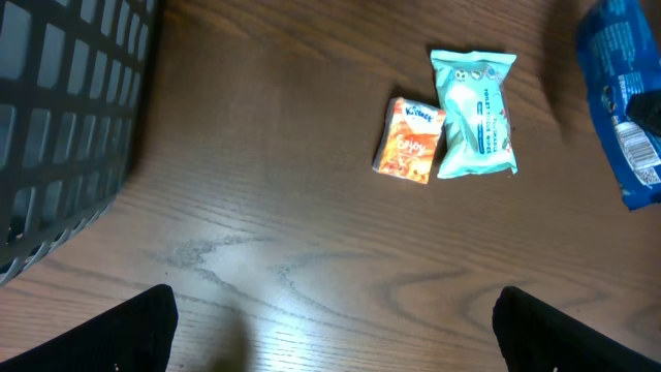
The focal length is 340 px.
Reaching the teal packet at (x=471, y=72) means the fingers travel thirteen centimetres to the right, three centimetres up and twenty-five centimetres forward.
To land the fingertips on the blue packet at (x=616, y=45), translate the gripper twenty-three centimetres to the right, six centimetres up and twenty-two centimetres forward.
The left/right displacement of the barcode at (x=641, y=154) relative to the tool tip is twenty-four centimetres to the right.
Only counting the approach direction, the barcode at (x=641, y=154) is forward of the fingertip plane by eighteen centimetres.
